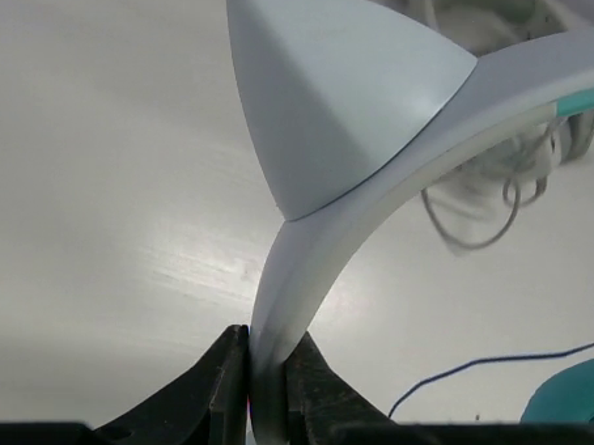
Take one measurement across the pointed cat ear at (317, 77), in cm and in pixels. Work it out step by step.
True span: about 4.1 cm
Endpoints: (243, 105), (439, 34)
Span in pixels = sqrt((439 - 243)^2 + (105 - 34)^2) = 208 px
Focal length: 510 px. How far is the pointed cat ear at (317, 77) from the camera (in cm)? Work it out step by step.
Distance = focal length * true span / span in pixels = 510 * 4.1 / 208 = 10.1 cm
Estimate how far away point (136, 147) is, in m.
0.340
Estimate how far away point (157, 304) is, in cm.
33.1
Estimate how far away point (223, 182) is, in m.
0.362
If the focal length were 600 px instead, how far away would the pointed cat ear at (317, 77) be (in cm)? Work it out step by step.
Distance = focal length * true span / span in pixels = 600 * 4.1 / 208 = 11.8 cm
